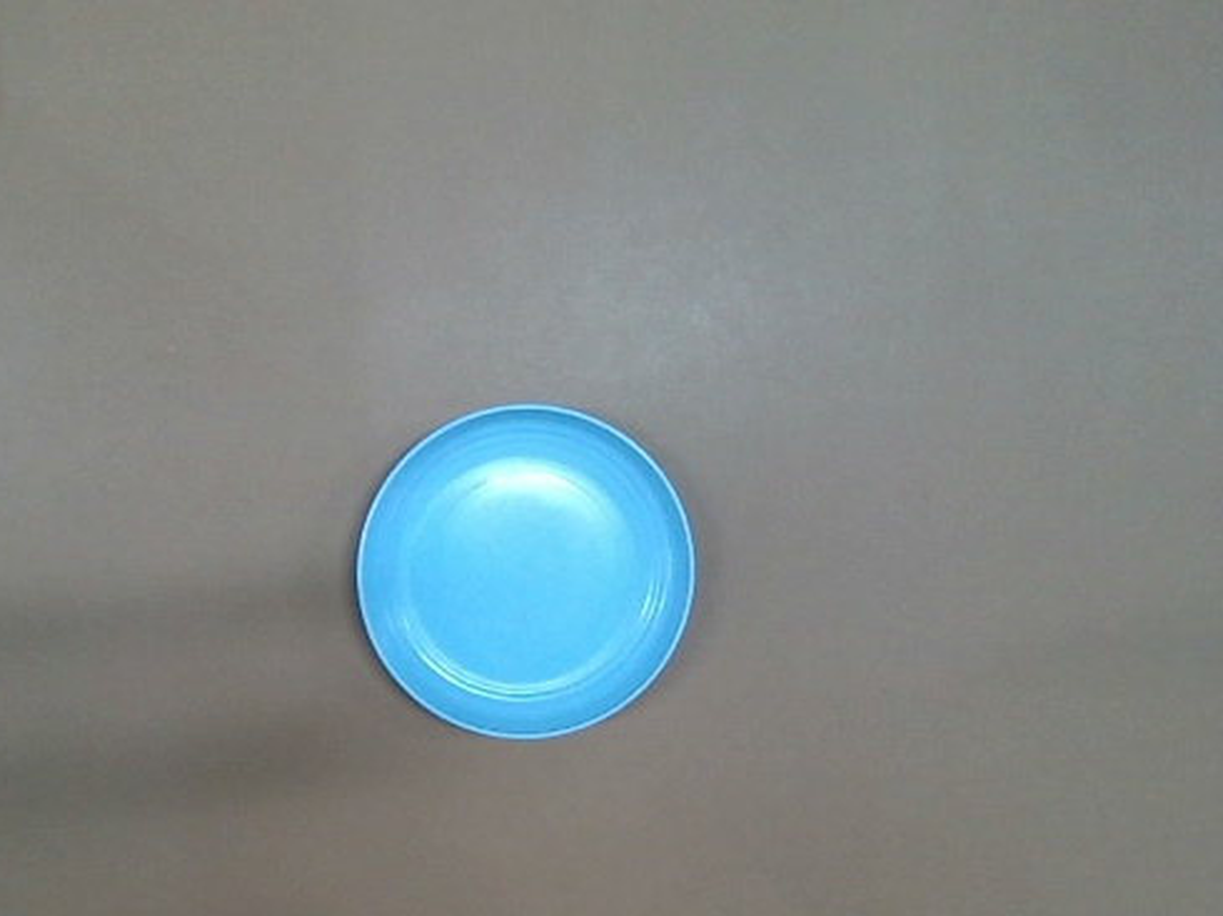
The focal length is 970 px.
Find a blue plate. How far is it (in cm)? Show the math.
Position in the image: (525, 562)
Edge pixels: (358, 571), (692, 571)
Apparent size = 692 - 358 = 334 px
True size ~ 19.7 cm
Depth = focal length * true size / apparent size = 970 * 19.7 / 334 = 57.2 cm
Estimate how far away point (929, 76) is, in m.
0.545
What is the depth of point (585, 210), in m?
0.555
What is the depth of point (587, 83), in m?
0.543
